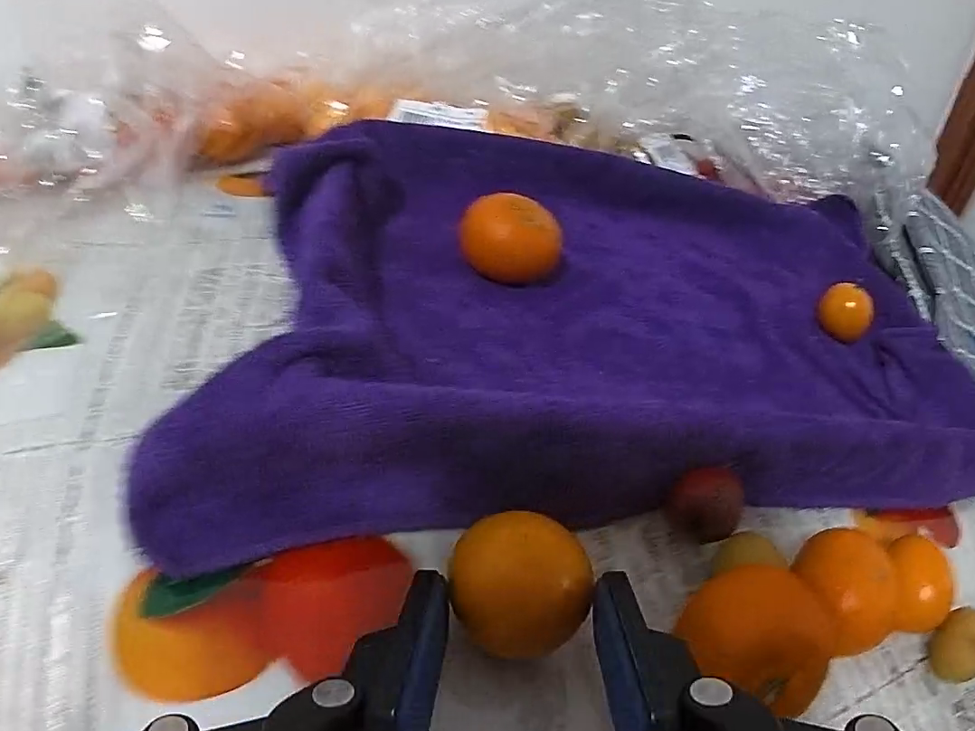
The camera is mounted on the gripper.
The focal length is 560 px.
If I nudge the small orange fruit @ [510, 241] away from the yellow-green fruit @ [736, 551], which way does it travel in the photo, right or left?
Left.

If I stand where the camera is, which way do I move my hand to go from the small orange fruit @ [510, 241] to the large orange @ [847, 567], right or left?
Right.

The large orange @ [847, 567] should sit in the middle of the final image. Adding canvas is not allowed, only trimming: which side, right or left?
Left.

